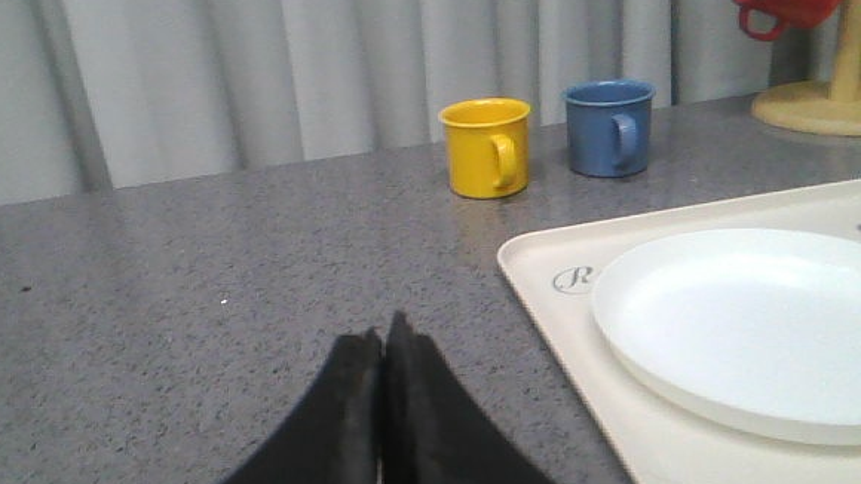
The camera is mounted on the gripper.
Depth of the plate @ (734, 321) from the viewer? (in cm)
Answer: 41.1 centimetres
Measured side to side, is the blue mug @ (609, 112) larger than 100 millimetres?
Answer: nope
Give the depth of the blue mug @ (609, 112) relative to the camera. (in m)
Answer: 0.607 metres
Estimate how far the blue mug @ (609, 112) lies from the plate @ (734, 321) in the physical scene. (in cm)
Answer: 24.5 centimetres
